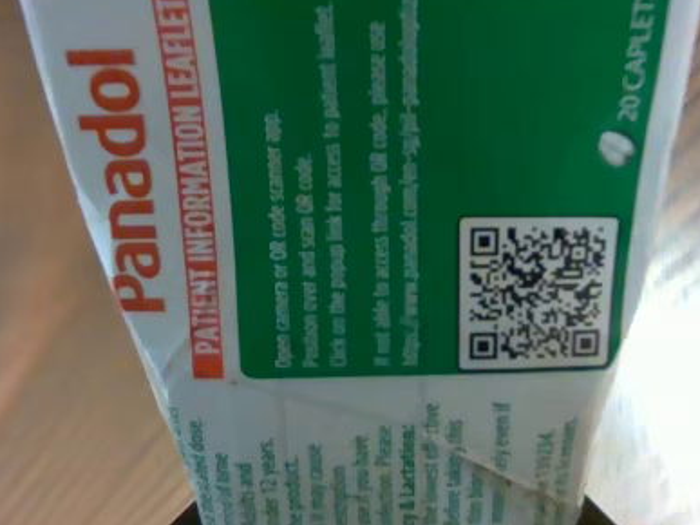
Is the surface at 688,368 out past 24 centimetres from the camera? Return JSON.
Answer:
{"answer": false}
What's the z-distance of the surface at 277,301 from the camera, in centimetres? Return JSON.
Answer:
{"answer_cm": 5.8}
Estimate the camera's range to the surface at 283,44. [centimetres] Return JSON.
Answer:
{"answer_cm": 5.1}
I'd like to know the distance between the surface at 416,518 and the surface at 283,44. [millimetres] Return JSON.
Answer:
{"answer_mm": 50}
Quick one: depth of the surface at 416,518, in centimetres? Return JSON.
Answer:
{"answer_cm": 6.3}
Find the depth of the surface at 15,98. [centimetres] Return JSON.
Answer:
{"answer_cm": 12.4}
